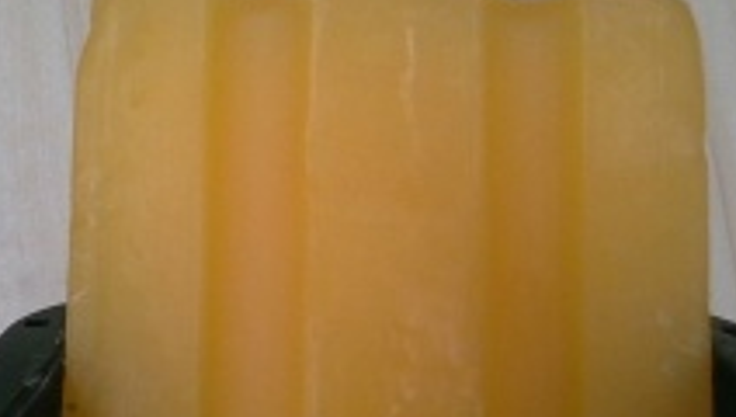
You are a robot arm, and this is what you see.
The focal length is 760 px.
**Question:** Pixel (508, 119) is how far from the camera in cm? Number only.
**Answer:** 8.1

**Question:** Camera distance of pixel (88, 119) in cm? Number only.
**Answer:** 7.7

**Question:** Report the depth difference of pixel (39, 304) with respect to pixel (112, 238). [cm] Number only.
**Answer:** 11.5

**Question:** Find the depth of pixel (269, 238). [cm] Number only.
**Answer:** 7.5

**Question:** Compute the depth of pixel (640, 231) in camera coordinates. [cm] Number only.
**Answer:** 8.0

